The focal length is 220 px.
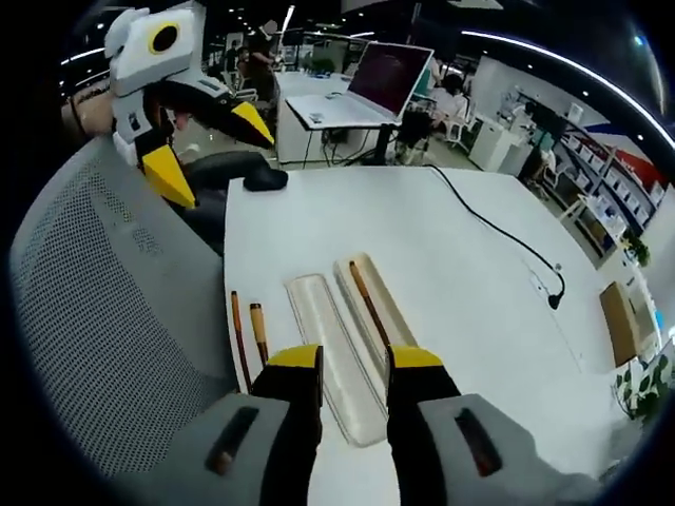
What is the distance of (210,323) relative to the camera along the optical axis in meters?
0.231

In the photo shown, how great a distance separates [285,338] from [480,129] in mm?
4063

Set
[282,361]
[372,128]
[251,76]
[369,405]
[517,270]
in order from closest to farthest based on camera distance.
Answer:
1. [282,361]
2. [369,405]
3. [517,270]
4. [372,128]
5. [251,76]

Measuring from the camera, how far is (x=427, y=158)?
2.618 m

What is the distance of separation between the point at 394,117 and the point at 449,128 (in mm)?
2000

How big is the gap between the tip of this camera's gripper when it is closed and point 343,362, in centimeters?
14.1

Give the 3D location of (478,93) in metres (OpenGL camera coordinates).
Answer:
(2.835, 3.376, -3.410)

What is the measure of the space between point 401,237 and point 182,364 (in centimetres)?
38.6

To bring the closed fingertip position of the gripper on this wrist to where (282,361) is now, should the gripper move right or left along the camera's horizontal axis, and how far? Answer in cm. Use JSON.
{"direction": "left", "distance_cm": 4.1}

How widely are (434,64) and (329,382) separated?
118.92 inches

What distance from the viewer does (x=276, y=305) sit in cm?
27.8

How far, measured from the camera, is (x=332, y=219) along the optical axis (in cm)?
40.8

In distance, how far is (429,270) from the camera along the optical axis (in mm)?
361

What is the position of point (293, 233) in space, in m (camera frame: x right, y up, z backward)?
(-0.094, 0.023, -0.371)

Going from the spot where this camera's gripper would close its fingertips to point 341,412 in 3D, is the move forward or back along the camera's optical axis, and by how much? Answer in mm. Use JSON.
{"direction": "forward", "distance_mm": 70}

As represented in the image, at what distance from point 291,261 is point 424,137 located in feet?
8.086

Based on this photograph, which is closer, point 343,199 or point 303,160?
point 343,199

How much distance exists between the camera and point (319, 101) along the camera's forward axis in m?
0.619

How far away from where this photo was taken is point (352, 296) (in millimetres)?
301

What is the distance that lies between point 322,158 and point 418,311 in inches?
82.22

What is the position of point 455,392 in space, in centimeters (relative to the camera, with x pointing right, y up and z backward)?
(4.0, -5.6, -6.5)

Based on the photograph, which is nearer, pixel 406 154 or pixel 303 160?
pixel 303 160

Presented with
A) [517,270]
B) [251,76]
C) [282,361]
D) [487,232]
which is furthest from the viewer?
[251,76]

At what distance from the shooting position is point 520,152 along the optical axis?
287.1 centimetres

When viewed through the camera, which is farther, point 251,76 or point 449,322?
point 251,76

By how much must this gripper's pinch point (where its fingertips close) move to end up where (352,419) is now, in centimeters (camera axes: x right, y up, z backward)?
(-0.7, -13.6, -6.6)

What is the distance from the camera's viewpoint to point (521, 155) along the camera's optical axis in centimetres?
292.1
